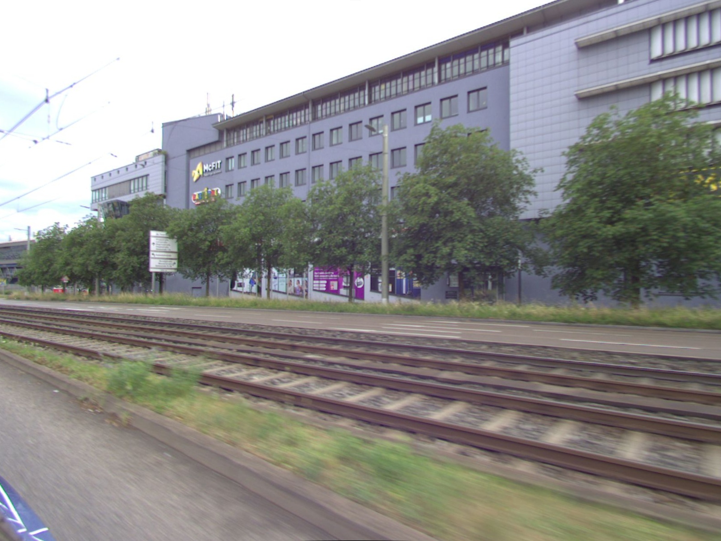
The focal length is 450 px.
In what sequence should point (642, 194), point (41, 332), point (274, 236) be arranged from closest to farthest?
point (41, 332)
point (642, 194)
point (274, 236)

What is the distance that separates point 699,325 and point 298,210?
22.0 metres

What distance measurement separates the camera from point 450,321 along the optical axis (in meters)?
21.4

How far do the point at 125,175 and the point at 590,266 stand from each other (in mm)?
74040

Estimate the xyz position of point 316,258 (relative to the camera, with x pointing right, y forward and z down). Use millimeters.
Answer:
(-3121, 31536, -857)

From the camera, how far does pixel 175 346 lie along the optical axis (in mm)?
11320

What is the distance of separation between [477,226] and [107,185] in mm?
74874

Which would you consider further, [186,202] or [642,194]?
[186,202]

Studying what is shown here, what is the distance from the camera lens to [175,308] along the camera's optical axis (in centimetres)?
3685

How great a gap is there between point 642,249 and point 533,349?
12.8 m

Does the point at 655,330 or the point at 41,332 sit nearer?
the point at 41,332

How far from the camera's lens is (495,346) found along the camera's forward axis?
979 centimetres

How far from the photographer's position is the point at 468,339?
12209 mm

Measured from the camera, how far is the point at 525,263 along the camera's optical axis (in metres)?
28.2

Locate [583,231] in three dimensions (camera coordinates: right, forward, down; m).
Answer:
(10.66, 21.54, -1.84)

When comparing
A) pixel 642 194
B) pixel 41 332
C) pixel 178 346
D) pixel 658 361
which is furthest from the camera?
pixel 642 194

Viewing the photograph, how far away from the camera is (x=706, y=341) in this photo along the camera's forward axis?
12517 millimetres

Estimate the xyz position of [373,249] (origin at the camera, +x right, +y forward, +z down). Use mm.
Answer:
(823, 28915, -1347)

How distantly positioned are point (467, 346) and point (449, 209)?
1398 centimetres

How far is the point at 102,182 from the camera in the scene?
3110 inches

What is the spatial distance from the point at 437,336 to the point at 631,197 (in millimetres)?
12640

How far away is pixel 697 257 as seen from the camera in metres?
16.7

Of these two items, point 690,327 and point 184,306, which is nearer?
point 690,327
